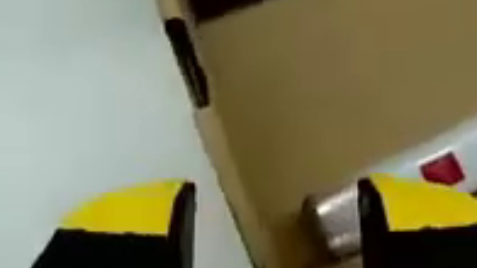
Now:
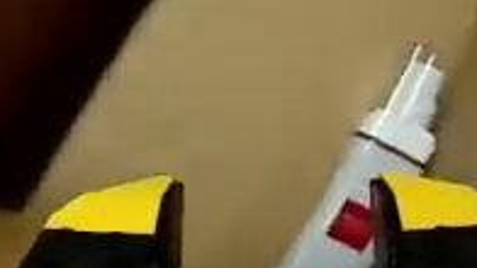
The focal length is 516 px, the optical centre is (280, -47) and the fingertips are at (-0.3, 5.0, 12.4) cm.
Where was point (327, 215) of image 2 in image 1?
[428, 155]
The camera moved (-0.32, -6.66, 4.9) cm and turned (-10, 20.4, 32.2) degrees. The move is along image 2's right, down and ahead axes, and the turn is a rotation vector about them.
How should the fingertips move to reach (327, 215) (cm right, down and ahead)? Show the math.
Same point in image 1: (428, 155)
Lens distortion: too large to triangulate
Depth by eye ≈ 15.7 cm
Right of the camera ≈ 1.6 cm
Down from the camera ≈ 8.8 cm
Offset = (right, down, depth) - fingertips = (1.6, 8.8, 15.7) - (-0.3, 5.0, 12.4) = (1.9, 3.8, 3.3) cm
If I closed now, would that point be between the fingertips? no
